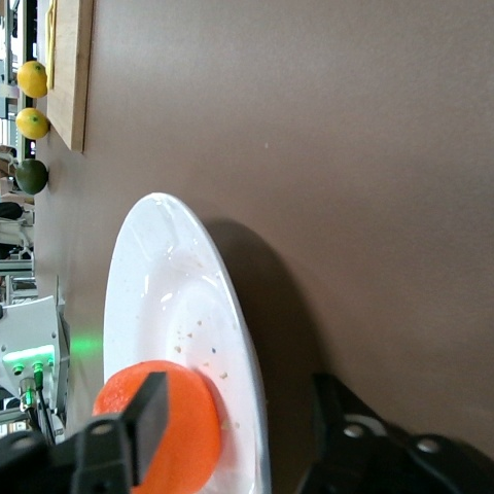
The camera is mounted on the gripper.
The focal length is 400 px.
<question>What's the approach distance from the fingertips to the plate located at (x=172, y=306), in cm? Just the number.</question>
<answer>9.6</answer>
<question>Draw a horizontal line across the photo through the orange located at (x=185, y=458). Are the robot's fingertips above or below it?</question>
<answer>above</answer>
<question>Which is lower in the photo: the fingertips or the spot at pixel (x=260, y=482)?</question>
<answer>the spot at pixel (x=260, y=482)</answer>
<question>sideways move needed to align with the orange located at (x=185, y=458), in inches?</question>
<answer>left by 1.1</answer>
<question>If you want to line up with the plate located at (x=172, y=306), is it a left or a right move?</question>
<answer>left</answer>
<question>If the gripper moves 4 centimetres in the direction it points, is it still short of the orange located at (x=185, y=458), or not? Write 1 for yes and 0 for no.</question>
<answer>0</answer>
